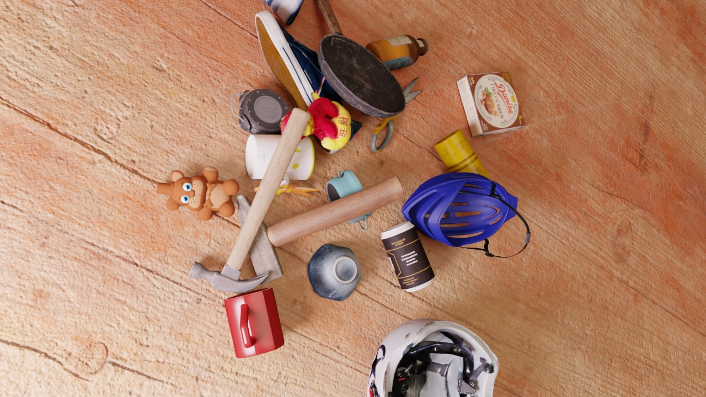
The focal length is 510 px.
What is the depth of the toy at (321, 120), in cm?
89.6
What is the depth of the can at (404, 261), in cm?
101.2
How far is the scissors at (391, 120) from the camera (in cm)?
108.4
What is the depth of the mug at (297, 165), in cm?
92.1
